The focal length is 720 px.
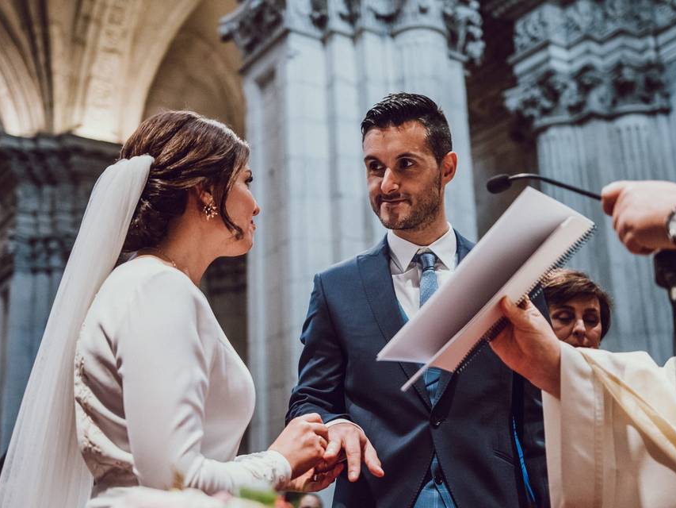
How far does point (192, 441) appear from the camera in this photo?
4.85ft

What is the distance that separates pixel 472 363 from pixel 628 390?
21.7 inches

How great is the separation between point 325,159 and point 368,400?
326cm

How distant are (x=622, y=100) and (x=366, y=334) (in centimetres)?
666

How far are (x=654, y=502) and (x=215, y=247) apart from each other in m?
1.26

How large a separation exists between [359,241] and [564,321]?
7.46ft

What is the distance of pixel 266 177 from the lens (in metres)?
5.45

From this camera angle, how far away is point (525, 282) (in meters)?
1.57

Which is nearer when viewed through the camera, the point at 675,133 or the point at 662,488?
the point at 662,488

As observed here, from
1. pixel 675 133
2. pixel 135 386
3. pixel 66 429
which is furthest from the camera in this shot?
pixel 675 133

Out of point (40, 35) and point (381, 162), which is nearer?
point (381, 162)

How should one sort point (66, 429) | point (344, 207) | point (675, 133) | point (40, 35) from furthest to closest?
point (40, 35) > point (675, 133) > point (344, 207) > point (66, 429)

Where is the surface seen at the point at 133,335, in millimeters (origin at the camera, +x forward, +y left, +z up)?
(1546, 438, -174)

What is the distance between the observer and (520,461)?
2133 mm

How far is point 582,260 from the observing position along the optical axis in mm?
7559

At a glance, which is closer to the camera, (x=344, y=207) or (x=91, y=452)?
(x=91, y=452)

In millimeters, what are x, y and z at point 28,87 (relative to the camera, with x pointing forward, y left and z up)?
(12304, 5263, 2821)

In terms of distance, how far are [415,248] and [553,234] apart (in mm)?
882

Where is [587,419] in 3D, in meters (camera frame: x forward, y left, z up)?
(1.68, -0.59, -0.39)

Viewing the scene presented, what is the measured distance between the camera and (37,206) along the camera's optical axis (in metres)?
12.2

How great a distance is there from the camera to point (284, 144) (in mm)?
5209

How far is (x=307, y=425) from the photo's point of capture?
1.90 metres

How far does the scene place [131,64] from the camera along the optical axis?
1315 cm
